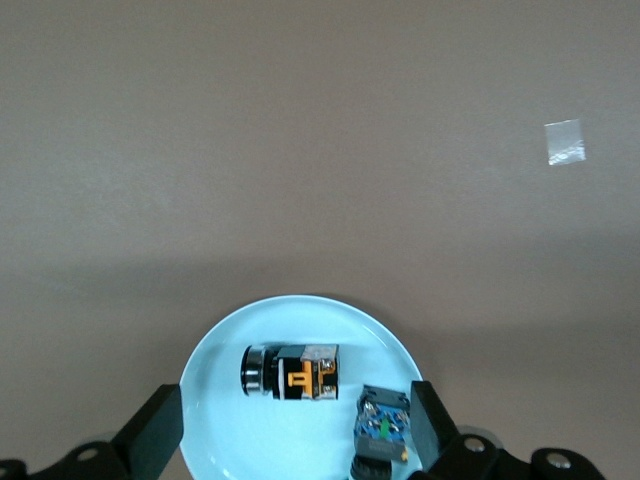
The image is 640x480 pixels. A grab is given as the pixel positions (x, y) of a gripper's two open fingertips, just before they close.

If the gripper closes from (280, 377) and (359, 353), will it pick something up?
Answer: No

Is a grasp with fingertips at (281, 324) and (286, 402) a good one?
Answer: Yes

